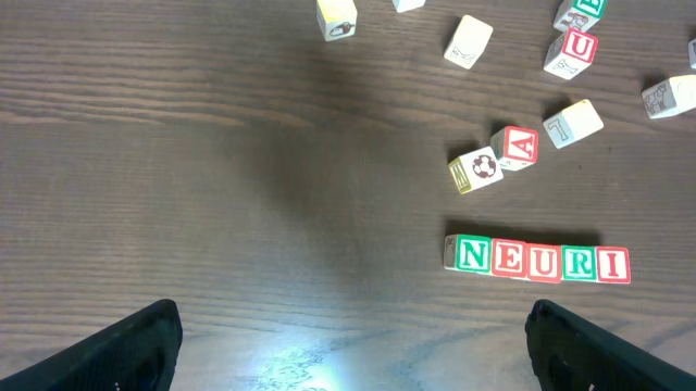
* **L/R of the red-faced cube near 516,140 w.r.t. gripper:** right
* **the red-faced cube near 516,140 camera depth (m):** 0.306
